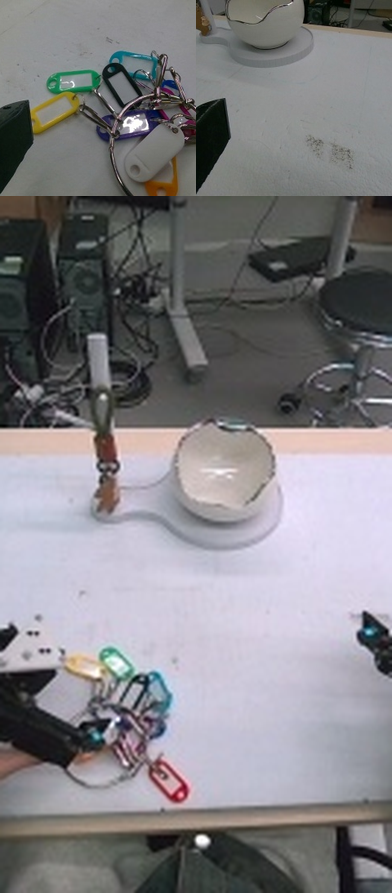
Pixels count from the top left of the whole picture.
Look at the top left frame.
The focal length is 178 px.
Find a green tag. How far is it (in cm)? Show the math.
Pixel: (73, 81)
Endpoints: (46, 83), (99, 80)
Apparent size = √((99 - 46)² + (83 - 80)²) = 53 px
Physical size ≈ 4.8 cm
Distance from the camera = focal length · physical size / apparent size = 178 · 4.8 / 53 = 16.1 cm
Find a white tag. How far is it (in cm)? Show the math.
Pixel: (154, 151)
Endpoints: (129, 176), (173, 132)
Apparent size = √((173 - 129)² + (176 - 132)²) = 62 px
Physical size ≈ 4.4 cm
Distance from the camera = focal length · physical size / apparent size = 178 · 4.4 / 62 = 12.6 cm
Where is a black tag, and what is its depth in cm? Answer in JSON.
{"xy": [121, 85], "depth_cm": 15.6}
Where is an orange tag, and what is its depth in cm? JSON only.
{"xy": [162, 184], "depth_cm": 12.2}
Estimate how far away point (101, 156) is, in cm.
13.2
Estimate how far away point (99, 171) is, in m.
0.127
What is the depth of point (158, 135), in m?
0.127
